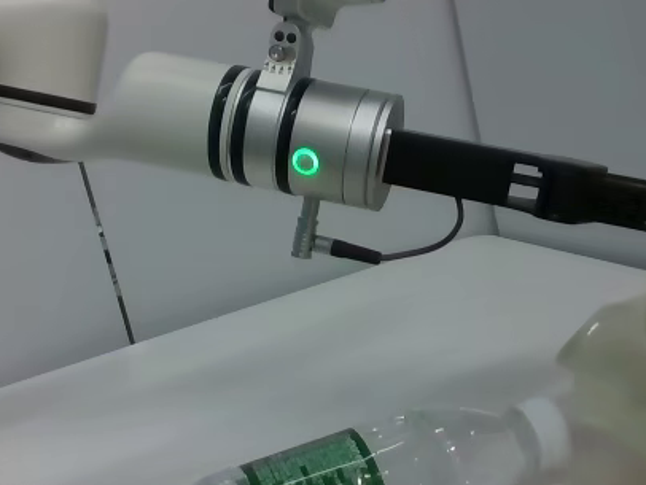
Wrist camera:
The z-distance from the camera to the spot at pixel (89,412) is 27.5 inches.
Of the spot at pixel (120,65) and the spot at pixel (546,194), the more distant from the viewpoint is the spot at pixel (120,65).
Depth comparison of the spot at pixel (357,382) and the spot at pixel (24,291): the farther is the spot at pixel (24,291).
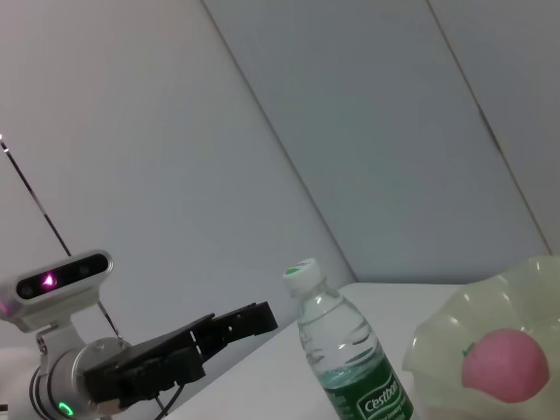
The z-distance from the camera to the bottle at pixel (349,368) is 18.3 inches.
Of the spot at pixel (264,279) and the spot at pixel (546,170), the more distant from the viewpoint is the spot at pixel (264,279).
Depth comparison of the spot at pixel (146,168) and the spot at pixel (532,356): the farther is the spot at pixel (146,168).
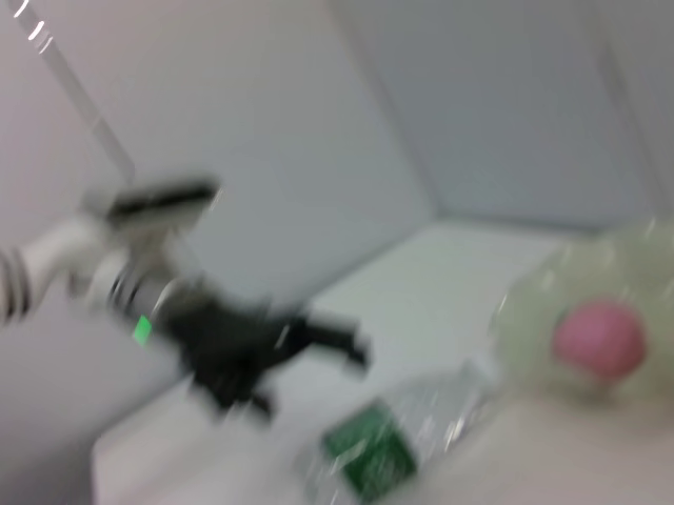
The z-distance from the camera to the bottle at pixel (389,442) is 18.1 inches.
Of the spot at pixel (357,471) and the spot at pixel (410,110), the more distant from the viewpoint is the spot at pixel (410,110).
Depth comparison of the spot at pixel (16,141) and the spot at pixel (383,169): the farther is the spot at pixel (383,169).
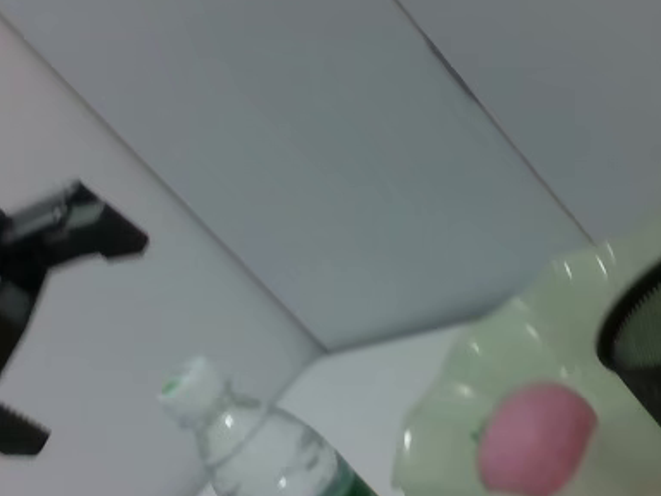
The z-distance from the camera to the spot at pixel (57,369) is 36.4 inches.
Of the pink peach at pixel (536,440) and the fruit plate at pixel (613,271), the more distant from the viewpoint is the fruit plate.
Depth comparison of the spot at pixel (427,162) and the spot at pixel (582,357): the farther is the spot at pixel (427,162).
